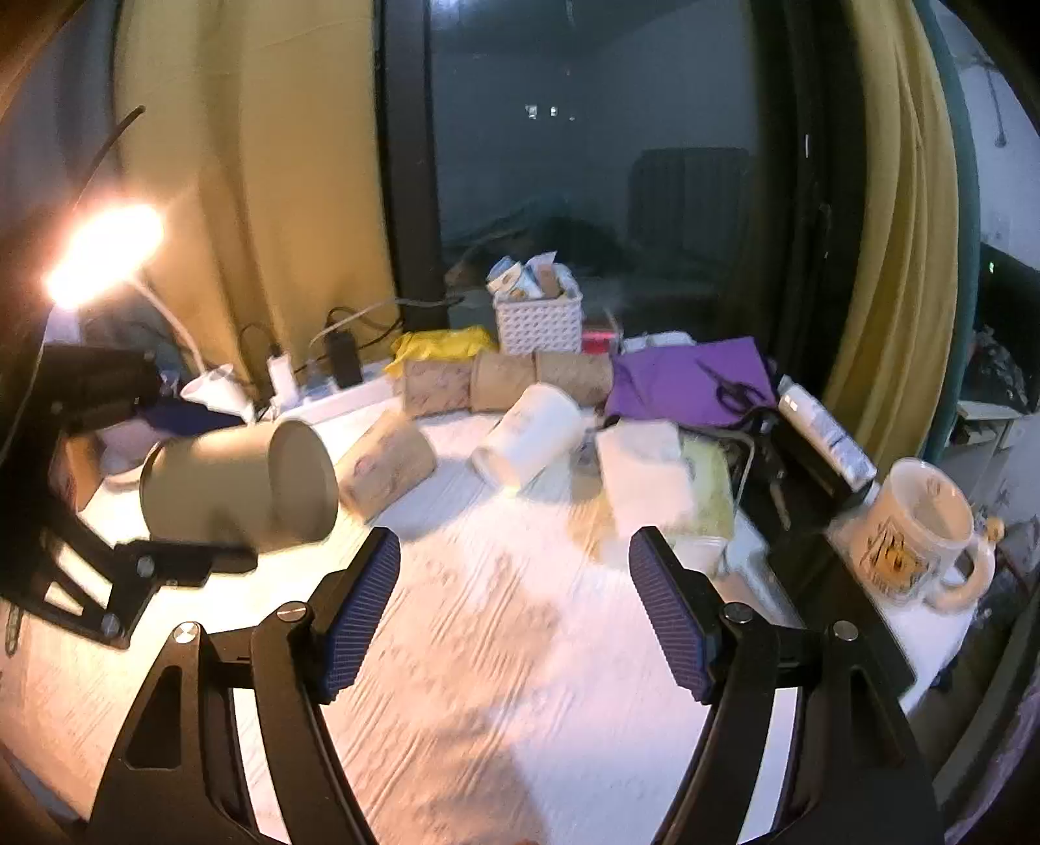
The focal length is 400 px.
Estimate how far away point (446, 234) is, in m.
0.522
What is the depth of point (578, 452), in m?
0.382
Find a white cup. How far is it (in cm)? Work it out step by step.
Location: (543, 426)
Edge pixels: (494, 485), (569, 396)
Size in the image = √((569 − 494)² + (485 − 396)²) = 116 px
Actual size ≈ 10.1 cm
Distance = focal length × actual size / size in the image = 400 × 10.1 / 116 = 34.8 cm
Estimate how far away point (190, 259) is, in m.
0.336
